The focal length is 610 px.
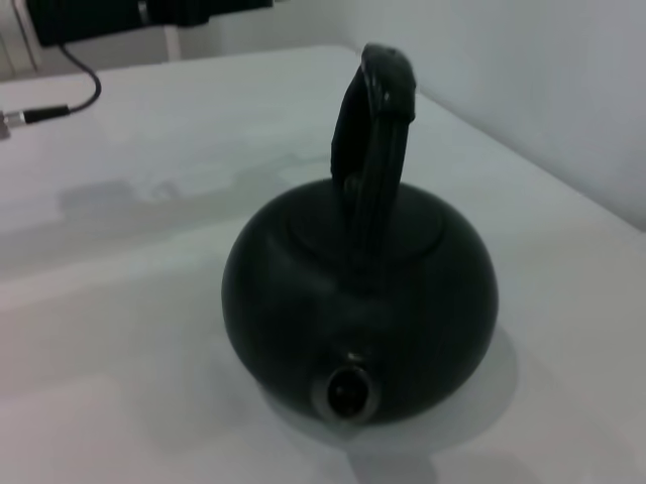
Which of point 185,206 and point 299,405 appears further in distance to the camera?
point 185,206

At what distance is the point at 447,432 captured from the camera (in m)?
0.290

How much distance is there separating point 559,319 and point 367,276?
6.43 inches

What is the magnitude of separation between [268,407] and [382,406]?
0.232 feet

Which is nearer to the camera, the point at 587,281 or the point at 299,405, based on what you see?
the point at 299,405

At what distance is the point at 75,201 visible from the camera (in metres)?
0.458

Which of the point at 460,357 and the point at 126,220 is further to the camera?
the point at 126,220

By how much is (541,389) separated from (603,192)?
0.212m

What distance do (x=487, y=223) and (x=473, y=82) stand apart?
0.612ft

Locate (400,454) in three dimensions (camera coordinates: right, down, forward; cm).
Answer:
(3.2, 9.6, 28.0)

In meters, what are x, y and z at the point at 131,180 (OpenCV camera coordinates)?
(-0.156, -0.049, 0.483)

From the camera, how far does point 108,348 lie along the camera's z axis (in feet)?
1.095

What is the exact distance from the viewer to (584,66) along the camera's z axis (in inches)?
17.51

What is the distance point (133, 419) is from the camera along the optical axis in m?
0.295

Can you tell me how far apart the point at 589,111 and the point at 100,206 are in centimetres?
36.5

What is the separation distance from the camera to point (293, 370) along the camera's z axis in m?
0.254

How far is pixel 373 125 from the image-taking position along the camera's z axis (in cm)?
22.9

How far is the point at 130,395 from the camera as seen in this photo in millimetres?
307

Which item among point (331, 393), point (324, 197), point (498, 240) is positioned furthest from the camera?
point (498, 240)

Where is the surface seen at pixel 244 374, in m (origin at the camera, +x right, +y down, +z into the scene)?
(-0.044, 0.068, 0.318)

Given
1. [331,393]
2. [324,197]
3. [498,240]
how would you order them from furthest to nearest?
[498,240], [324,197], [331,393]

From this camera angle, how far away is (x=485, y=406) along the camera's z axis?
0.991 ft

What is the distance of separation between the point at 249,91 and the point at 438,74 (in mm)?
194
